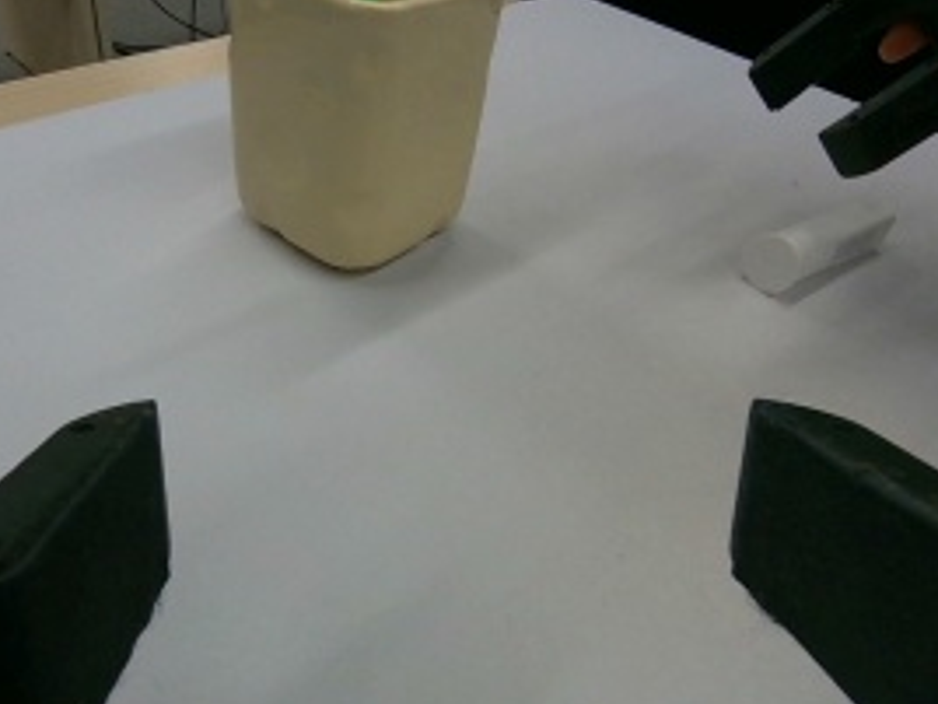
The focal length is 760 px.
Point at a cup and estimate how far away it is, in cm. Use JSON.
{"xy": [358, 117], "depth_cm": 26.5}
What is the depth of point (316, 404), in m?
0.265
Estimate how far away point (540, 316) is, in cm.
31.4
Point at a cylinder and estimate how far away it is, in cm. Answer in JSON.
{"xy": [817, 250], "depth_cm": 33.7}
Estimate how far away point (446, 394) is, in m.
0.275
